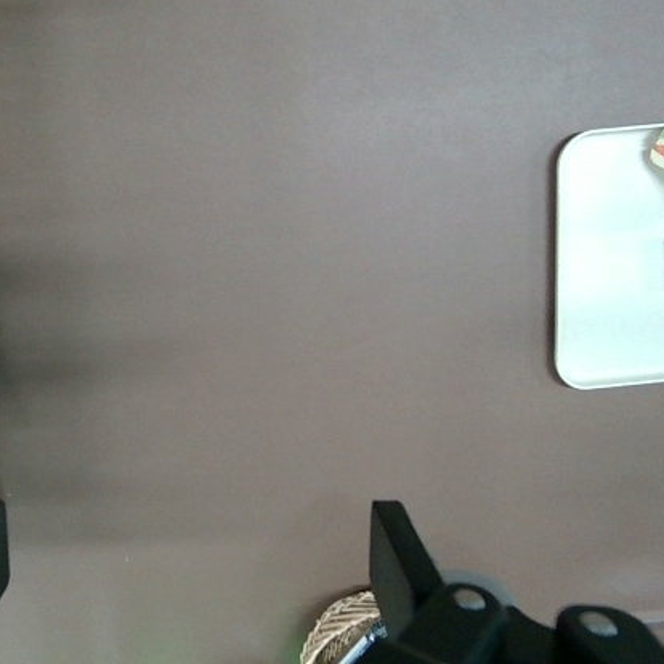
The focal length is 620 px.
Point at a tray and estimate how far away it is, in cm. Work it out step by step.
Pixel: (632, 326)
Edges: (659, 125), (659, 380)
Size in the image = 380 - 125 = 255 px
Actual size ~ 25.6 cm
Depth = focal length * actual size / size in the image = 620 * 25.6 / 255 = 62.2 cm
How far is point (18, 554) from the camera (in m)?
0.67
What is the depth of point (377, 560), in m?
0.13
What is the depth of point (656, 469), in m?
0.66
